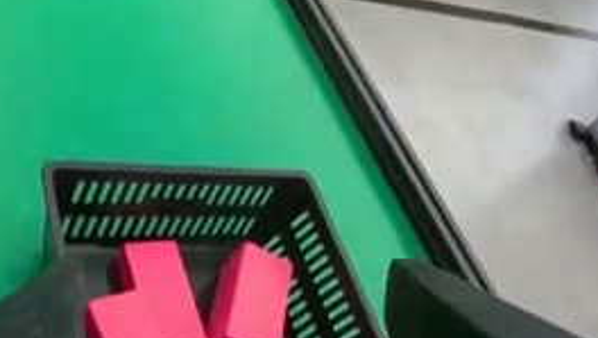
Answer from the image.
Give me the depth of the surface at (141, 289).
0.33 meters.
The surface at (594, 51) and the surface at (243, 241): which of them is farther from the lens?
The surface at (594, 51).
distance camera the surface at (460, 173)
2.15 meters.
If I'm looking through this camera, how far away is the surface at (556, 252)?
2.16 meters.
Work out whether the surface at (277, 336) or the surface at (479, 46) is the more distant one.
The surface at (479, 46).
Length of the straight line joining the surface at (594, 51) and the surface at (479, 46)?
0.77 meters.
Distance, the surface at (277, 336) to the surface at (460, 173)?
1.87 meters.
